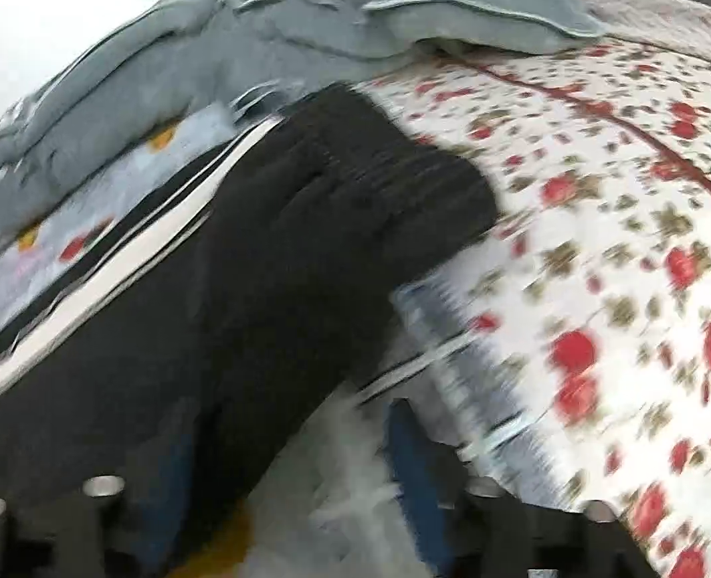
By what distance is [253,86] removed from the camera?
42.1cm

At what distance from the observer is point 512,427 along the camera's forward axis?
0.137 metres

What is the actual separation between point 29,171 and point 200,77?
10.00 inches

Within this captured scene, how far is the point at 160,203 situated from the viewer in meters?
0.258

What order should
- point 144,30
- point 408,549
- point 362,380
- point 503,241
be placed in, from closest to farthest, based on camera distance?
point 408,549 < point 362,380 < point 503,241 < point 144,30

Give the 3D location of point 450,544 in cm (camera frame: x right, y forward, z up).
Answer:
(2.0, 6.6, -4.7)

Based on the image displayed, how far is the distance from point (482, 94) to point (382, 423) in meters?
0.284

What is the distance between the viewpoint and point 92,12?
0.510m

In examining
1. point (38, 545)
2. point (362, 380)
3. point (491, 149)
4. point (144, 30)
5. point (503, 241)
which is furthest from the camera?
point (144, 30)

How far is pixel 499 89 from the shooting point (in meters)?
0.309

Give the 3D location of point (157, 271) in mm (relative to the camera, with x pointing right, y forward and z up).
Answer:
(-113, 219, 10)

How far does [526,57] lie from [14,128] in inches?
24.34

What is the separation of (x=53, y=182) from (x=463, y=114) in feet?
1.571

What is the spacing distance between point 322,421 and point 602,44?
16.29 inches

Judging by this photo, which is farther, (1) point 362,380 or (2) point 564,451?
(1) point 362,380

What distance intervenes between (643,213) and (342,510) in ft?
0.643

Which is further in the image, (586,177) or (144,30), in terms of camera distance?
(144,30)

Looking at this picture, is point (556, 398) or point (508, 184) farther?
point (508, 184)

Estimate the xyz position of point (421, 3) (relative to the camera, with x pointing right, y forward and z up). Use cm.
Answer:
(7.0, 31.1, 25.8)

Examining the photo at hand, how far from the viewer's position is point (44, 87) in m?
0.387

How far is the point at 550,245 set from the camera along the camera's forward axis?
6.98 inches

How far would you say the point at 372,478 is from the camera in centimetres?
13.8

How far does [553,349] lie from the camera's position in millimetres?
149
